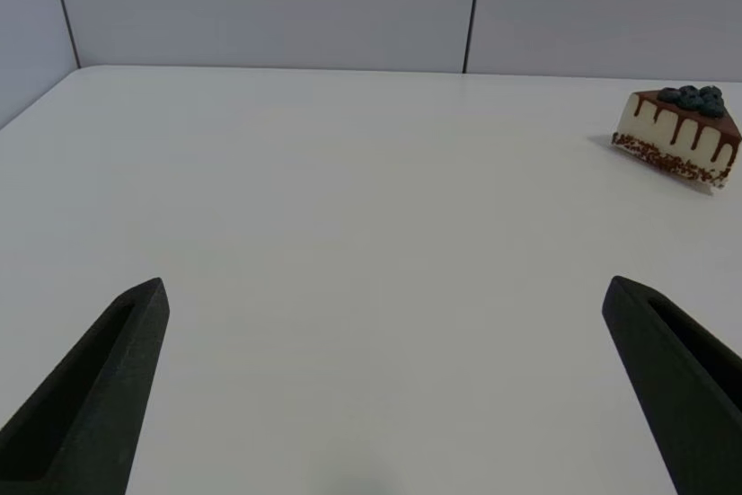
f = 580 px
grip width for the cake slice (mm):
85
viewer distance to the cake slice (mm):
413
